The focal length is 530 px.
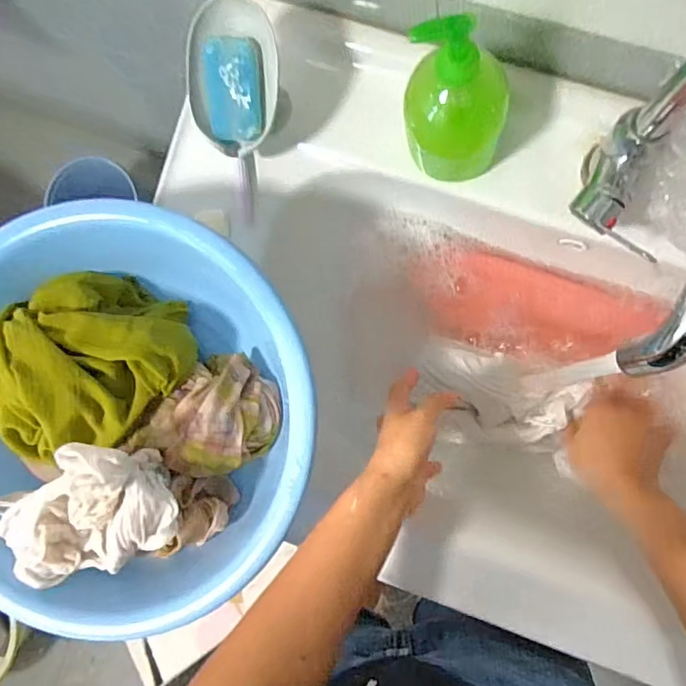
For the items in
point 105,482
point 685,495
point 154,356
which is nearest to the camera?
point 105,482

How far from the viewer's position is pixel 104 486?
1.341 ft

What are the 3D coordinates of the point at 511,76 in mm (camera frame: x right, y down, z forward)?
(143, -224, 453)

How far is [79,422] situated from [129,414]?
0.123 ft

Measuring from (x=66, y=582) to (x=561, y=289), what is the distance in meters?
0.54

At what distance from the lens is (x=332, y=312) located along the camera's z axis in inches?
22.69

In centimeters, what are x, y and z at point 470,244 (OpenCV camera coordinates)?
(13.4, -10.2, 55.6)

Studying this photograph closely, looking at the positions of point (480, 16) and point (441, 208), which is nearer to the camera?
point (480, 16)

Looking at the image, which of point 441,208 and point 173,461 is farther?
point 441,208

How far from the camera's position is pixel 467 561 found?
0.48 meters

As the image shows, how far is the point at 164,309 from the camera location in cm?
50.8

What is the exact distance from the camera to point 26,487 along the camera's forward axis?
48.7 cm

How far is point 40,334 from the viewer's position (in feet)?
1.46

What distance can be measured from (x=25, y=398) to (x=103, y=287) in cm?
11.3

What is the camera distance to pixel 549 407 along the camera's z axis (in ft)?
1.70

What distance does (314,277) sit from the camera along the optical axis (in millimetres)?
566

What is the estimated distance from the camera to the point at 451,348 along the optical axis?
55.2cm

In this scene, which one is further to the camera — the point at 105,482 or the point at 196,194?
the point at 196,194

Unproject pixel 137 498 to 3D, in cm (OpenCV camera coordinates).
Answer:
(-15.9, 12.2, 41.8)

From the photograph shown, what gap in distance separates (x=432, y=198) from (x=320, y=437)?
0.912 ft

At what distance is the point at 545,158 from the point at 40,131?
5.120 ft

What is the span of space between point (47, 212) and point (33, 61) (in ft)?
4.39

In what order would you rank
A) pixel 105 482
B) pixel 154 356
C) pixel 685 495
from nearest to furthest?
pixel 105 482
pixel 154 356
pixel 685 495
